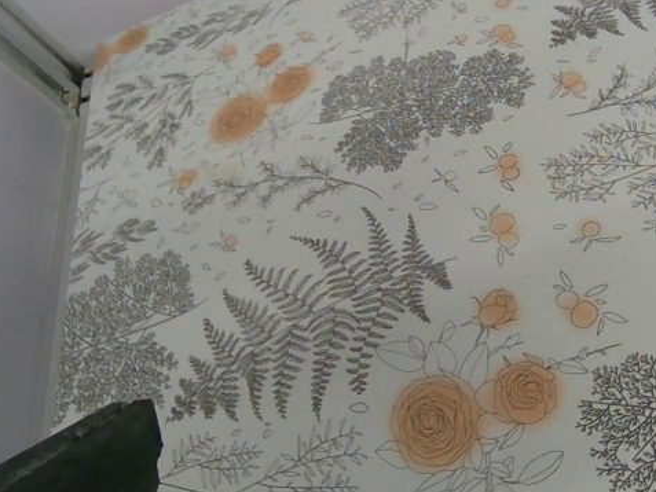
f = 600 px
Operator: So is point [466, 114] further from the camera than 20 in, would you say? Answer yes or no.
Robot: no
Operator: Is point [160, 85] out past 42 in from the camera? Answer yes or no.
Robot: no
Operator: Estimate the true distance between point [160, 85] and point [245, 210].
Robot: 6 in
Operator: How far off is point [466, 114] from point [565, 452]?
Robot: 7 in
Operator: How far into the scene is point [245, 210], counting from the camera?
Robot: 14 in
